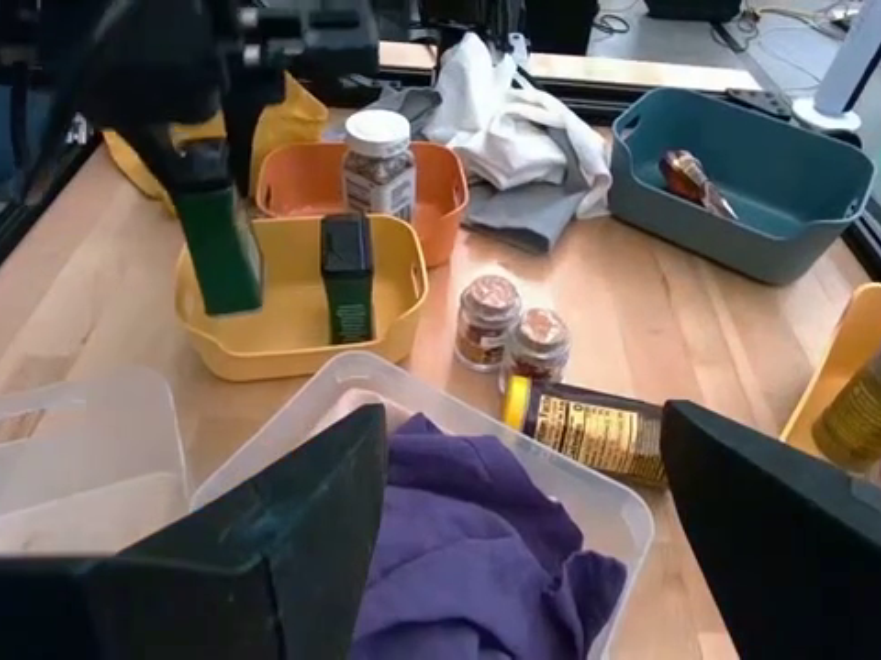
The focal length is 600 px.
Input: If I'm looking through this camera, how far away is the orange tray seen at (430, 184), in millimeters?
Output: 507 mm
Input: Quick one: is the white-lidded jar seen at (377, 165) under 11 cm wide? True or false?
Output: true
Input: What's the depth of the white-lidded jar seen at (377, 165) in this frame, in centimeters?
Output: 41.5 cm
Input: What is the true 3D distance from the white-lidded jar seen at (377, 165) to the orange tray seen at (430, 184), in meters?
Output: 0.097 m
